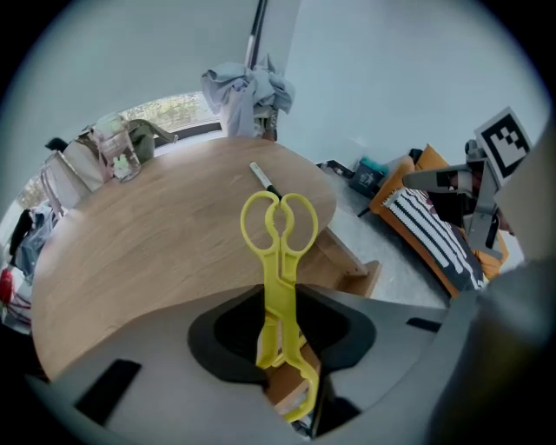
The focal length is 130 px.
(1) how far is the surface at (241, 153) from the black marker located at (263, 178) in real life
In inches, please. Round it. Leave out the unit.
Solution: 6
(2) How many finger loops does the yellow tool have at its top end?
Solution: It has two finger loops.
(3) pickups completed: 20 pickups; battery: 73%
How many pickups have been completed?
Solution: 20 pickups have been completed.
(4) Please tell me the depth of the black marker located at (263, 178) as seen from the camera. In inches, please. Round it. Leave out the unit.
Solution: 11
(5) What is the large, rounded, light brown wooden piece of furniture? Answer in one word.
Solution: Table
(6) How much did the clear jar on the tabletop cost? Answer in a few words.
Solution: Can't tell from the photo.
